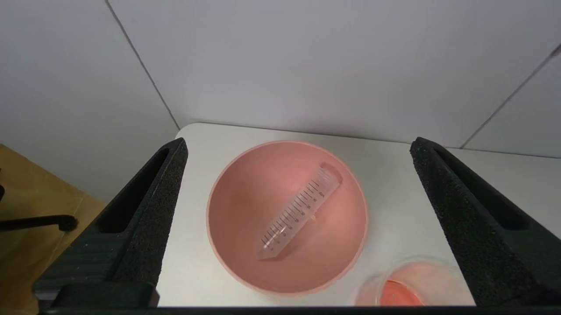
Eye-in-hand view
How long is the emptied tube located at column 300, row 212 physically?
0.121 metres

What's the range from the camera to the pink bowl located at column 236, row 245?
0.287 metres

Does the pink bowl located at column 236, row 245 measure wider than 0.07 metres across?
Yes

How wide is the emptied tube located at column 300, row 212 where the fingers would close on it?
0.026 metres

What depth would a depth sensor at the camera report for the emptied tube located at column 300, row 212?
0.284 metres

